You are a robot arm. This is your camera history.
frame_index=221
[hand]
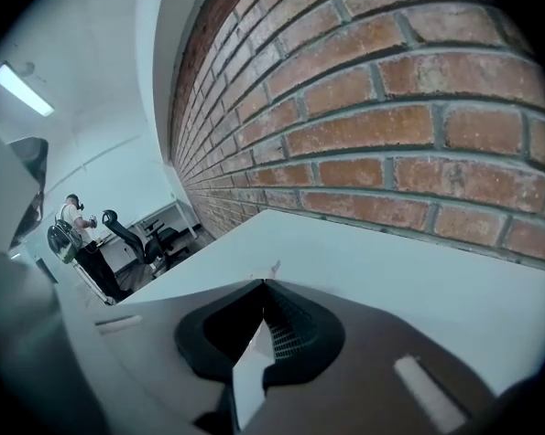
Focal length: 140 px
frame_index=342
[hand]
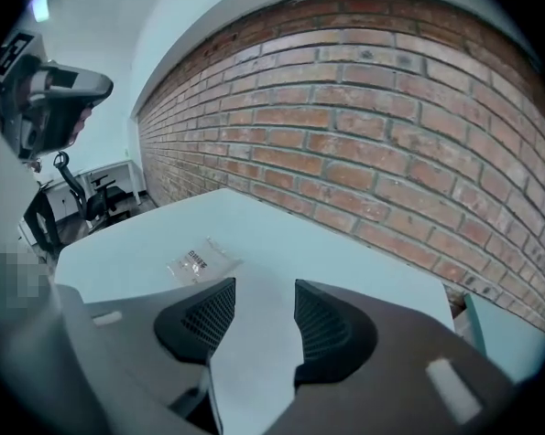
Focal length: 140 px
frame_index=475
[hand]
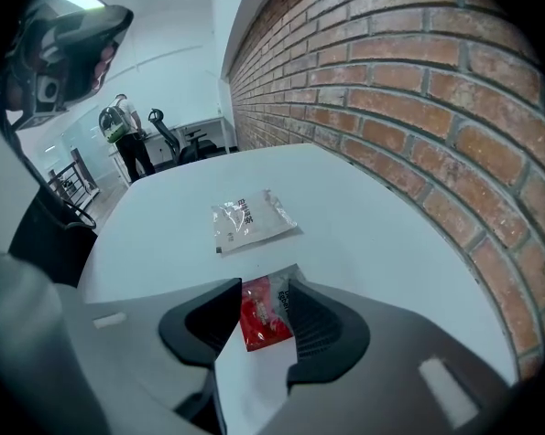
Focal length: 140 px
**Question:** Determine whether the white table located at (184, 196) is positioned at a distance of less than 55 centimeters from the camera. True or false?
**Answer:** True

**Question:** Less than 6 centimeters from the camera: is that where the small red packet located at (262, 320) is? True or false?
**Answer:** False

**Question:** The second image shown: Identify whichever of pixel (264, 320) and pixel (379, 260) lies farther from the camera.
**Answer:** Pixel (379, 260)

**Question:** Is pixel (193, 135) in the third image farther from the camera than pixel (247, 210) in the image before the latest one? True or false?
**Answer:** True

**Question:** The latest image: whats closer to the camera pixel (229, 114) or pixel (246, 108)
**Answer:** Pixel (246, 108)

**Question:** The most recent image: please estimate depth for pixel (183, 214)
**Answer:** 19.0 centimeters

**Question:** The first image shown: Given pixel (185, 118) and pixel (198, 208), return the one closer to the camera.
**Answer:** Pixel (185, 118)

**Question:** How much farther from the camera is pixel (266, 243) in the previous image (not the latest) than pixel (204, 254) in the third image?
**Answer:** 14.6 centimeters

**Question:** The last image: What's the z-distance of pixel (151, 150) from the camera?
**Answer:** 191.4 centimeters

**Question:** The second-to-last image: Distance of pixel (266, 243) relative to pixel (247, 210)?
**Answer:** 14.9 centimeters

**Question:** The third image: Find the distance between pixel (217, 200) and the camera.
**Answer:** 21.2 centimeters

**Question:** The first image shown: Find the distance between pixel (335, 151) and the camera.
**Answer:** 18.8 centimeters

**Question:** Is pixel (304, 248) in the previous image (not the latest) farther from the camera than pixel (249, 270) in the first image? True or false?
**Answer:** True

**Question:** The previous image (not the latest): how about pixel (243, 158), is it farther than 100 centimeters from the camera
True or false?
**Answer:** False

